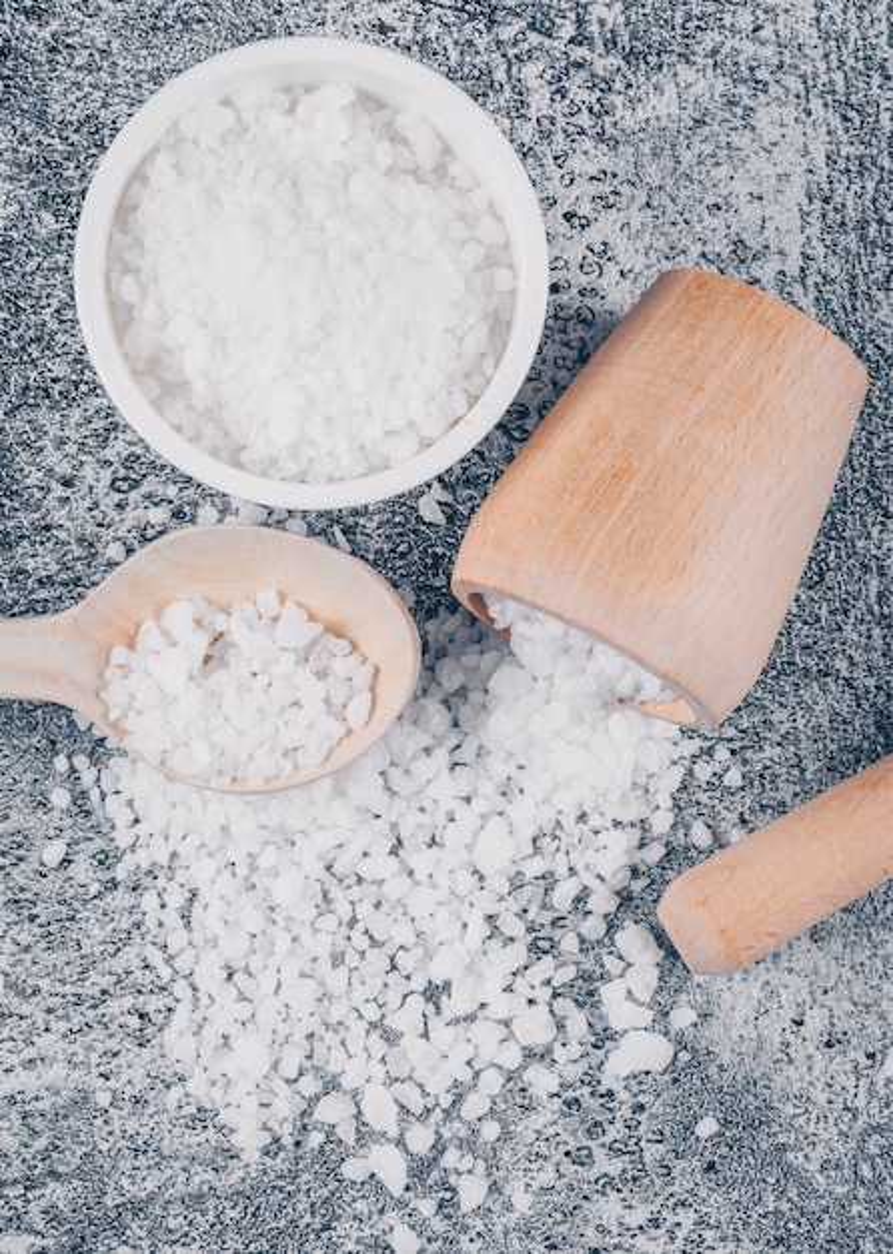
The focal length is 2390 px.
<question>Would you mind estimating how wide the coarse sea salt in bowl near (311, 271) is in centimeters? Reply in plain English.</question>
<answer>To fit around the coarse sea salt in bowl near (311, 271), the fingers should spread 9 centimeters.</answer>
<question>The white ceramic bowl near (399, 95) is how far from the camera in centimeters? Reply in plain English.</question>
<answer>The white ceramic bowl near (399, 95) is at a depth of 44 centimeters.</answer>
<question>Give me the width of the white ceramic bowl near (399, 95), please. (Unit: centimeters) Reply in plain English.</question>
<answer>Width-wise, the white ceramic bowl near (399, 95) comes in at 9 centimeters.</answer>
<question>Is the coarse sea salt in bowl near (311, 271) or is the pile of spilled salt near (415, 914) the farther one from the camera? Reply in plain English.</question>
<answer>Comparing how far the coarse sea salt in bowl near (311, 271) and the pile of spilled salt near (415, 914) are from the camera, the farther is the pile of spilled salt.</answer>
